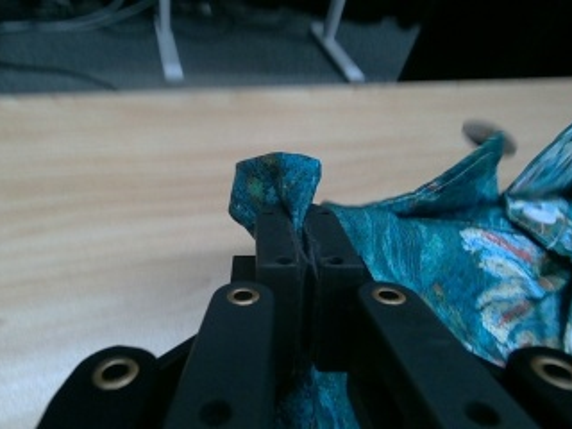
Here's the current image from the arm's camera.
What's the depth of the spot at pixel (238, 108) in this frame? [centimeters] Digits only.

31.3

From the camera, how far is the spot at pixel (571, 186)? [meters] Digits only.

0.201

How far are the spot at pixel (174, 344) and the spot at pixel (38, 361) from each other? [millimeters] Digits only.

59

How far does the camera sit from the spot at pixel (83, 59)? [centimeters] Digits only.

136.6

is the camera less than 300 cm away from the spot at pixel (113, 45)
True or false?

true

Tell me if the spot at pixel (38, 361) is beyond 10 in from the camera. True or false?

false

